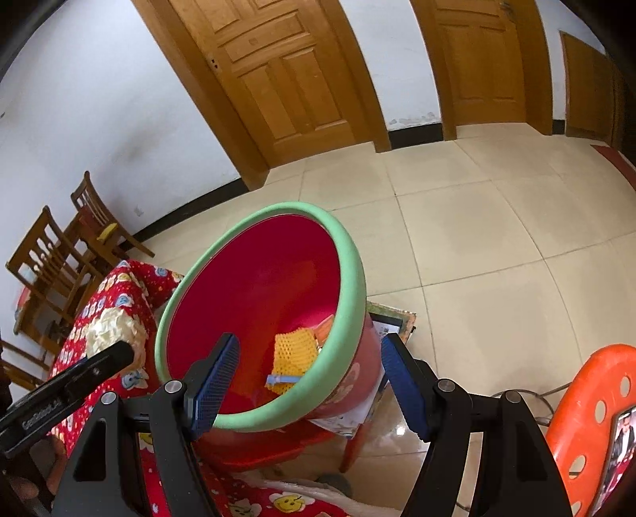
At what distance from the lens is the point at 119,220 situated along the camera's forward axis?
184.2cm

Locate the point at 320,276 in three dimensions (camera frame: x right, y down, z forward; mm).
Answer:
(11, 5, 356)

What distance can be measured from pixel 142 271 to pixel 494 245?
1.06m

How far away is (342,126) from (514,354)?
1.55m

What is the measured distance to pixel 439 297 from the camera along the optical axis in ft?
2.27

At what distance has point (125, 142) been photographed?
4.051ft

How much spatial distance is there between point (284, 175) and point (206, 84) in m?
0.84

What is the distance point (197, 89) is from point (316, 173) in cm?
93.0

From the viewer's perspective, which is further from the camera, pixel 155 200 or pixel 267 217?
pixel 155 200

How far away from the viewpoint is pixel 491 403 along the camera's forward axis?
63mm

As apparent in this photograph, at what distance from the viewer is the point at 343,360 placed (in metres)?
0.17

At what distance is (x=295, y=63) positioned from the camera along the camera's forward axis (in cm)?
108.1

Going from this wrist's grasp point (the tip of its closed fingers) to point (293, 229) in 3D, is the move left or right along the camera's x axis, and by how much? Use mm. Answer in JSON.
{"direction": "left", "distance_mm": 23}

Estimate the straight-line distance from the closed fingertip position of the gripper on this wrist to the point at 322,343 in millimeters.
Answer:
268

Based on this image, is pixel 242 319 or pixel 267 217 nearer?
pixel 267 217

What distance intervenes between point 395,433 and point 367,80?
150.6 centimetres

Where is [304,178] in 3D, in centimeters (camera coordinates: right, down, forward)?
(-5.2, -58.1, 144.8)

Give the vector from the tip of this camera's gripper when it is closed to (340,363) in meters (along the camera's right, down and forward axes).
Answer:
(0.018, 0.027, 0.035)

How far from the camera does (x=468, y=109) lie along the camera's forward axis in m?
1.11

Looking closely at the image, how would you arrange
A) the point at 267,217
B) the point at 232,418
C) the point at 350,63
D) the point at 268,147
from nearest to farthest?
the point at 232,418, the point at 267,217, the point at 350,63, the point at 268,147

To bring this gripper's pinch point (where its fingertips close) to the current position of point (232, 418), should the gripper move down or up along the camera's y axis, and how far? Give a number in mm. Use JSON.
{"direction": "down", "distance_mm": 74}

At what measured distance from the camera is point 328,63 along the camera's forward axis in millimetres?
1069

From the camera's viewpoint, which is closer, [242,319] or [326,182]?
[242,319]

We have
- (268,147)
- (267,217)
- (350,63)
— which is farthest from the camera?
(268,147)

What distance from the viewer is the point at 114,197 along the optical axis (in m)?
1.62

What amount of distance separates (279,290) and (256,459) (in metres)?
0.25

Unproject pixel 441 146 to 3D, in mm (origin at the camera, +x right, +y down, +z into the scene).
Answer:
(765, -748, 1169)
